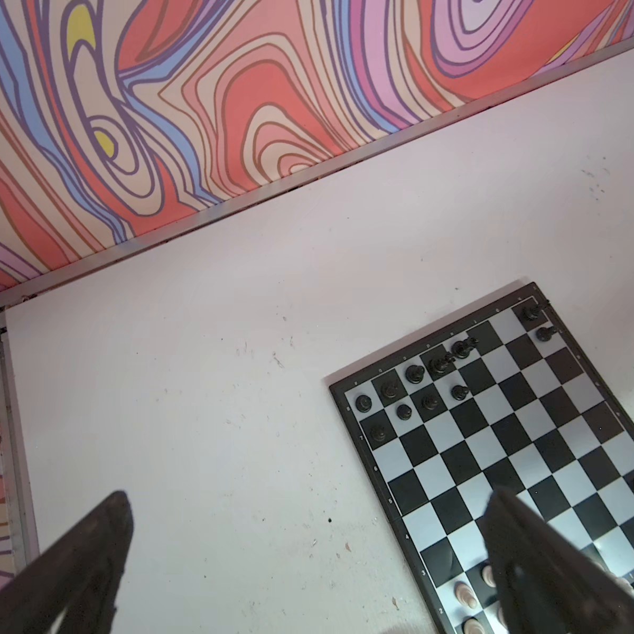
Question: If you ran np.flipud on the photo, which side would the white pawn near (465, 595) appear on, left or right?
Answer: right

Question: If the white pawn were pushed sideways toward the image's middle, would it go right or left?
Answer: left

